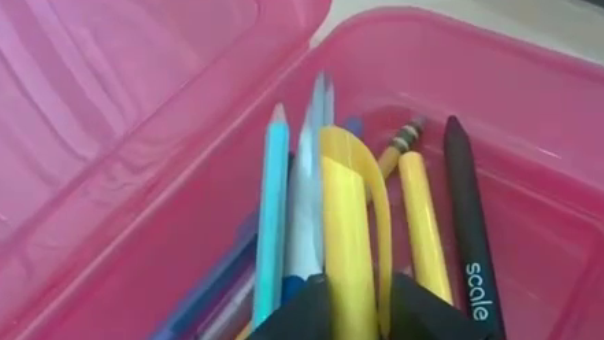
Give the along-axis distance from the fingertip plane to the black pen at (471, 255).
2.8 cm.
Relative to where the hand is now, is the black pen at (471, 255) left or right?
Right.
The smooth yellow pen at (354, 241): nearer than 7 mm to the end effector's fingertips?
Nope.
